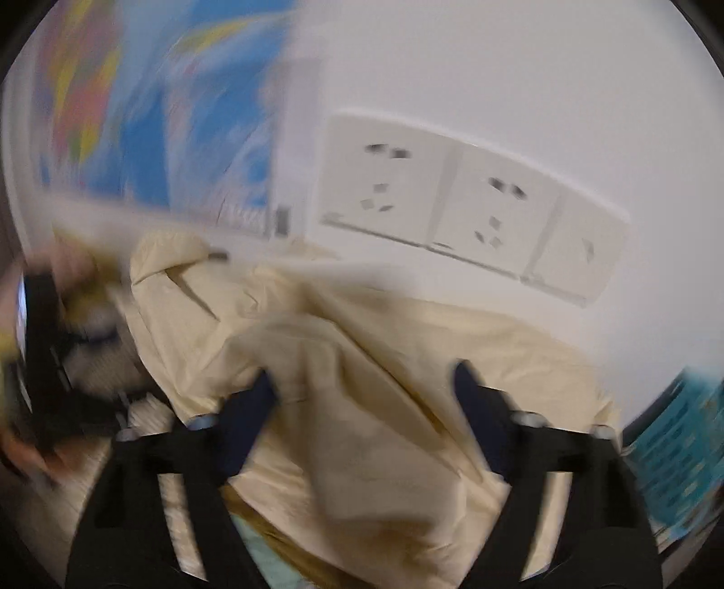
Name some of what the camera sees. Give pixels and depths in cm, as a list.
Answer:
- cream garment (362, 408): 16.9 cm

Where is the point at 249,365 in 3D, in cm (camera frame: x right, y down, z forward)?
(-7.8, 4.6, 17.6)

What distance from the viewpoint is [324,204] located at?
0.694ft

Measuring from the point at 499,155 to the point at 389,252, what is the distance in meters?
0.119

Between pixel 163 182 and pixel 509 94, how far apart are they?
1.047 feet

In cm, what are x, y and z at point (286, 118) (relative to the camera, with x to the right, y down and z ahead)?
(-5.9, -13.9, 17.7)

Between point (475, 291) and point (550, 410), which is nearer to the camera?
point (550, 410)

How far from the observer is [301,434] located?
6.19 inches

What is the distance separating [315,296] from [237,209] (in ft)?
0.353

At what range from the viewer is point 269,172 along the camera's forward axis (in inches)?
7.95

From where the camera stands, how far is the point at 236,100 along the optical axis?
0.169 metres

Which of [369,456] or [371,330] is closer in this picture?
[369,456]

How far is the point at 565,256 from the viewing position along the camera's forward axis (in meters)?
0.198

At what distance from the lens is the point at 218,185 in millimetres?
211

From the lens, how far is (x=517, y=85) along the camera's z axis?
13.4 cm

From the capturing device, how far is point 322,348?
186 mm

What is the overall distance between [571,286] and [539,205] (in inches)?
3.58
